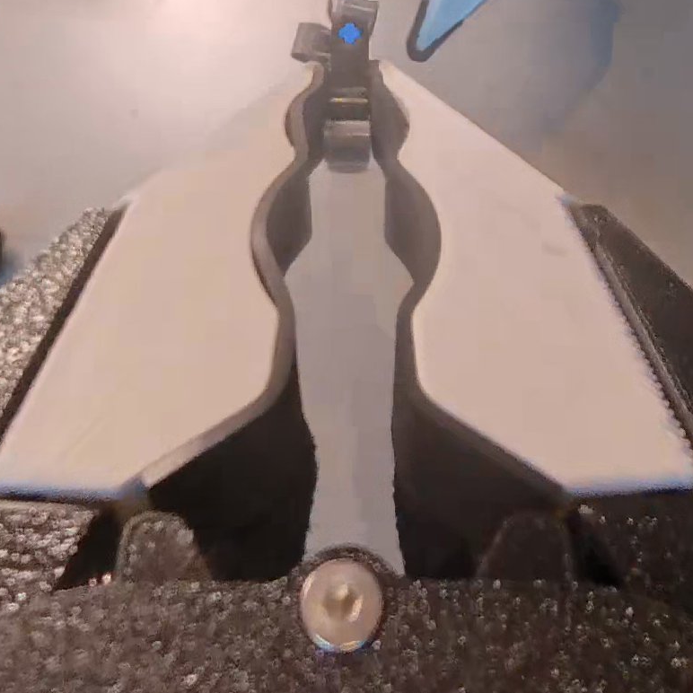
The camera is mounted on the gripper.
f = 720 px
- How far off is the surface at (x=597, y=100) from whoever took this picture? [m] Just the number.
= 0.221
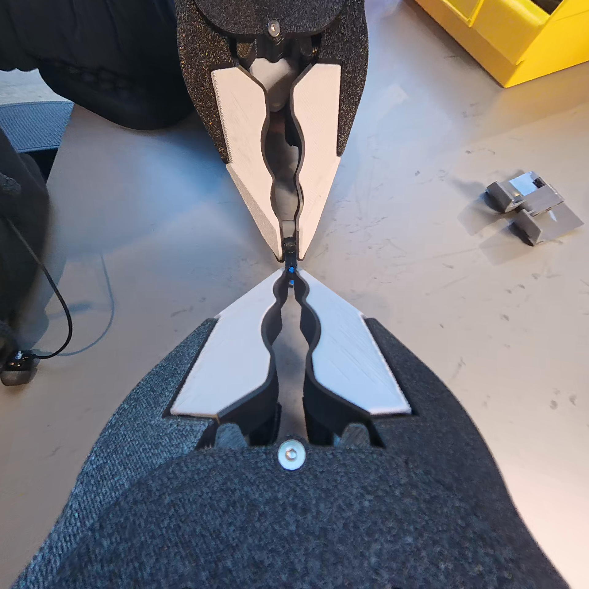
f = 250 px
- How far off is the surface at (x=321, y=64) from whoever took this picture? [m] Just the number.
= 0.124
